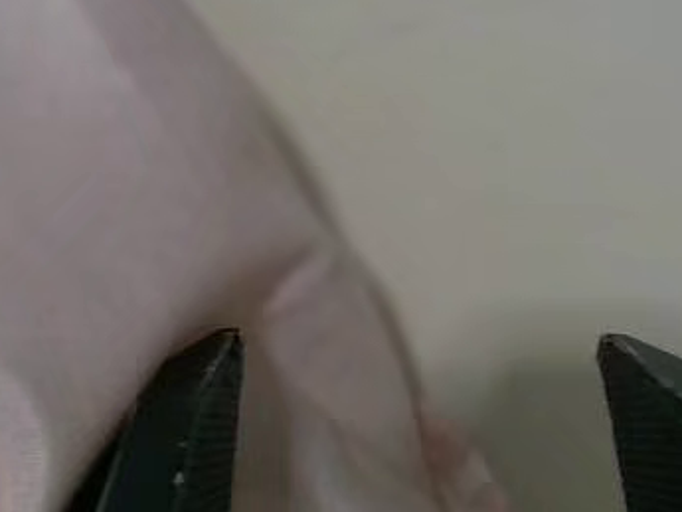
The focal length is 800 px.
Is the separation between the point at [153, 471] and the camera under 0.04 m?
nope
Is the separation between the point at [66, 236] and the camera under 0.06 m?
nope
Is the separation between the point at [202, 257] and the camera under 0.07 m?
nope
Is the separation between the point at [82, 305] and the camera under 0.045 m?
nope
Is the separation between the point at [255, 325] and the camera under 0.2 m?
yep
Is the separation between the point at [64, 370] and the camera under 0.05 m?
nope
